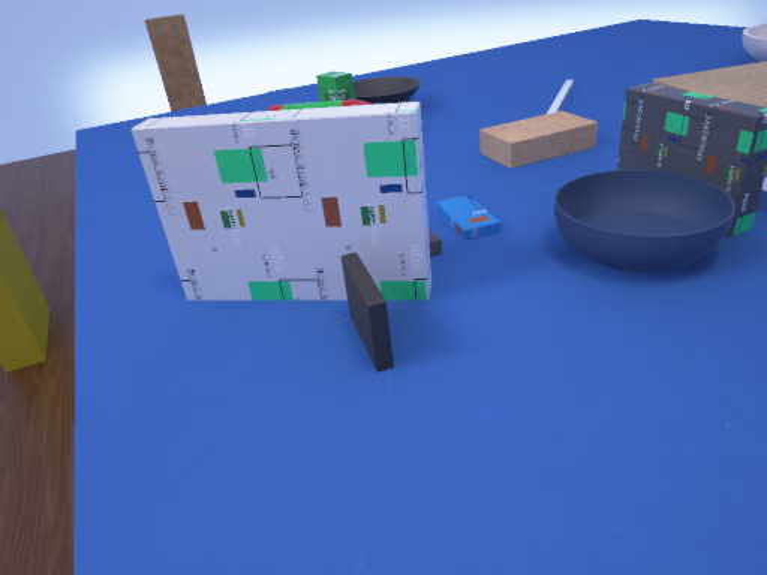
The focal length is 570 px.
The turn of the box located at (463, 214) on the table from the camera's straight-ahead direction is 13°.
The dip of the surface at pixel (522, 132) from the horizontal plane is 2°.
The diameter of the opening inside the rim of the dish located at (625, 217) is 9.3 centimetres.
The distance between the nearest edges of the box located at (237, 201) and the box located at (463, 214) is 5.7 centimetres.
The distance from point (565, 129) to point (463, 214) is 15.7 centimetres.
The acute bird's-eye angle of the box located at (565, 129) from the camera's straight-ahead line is 71°.
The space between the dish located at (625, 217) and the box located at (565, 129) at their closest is 11.0 centimetres.
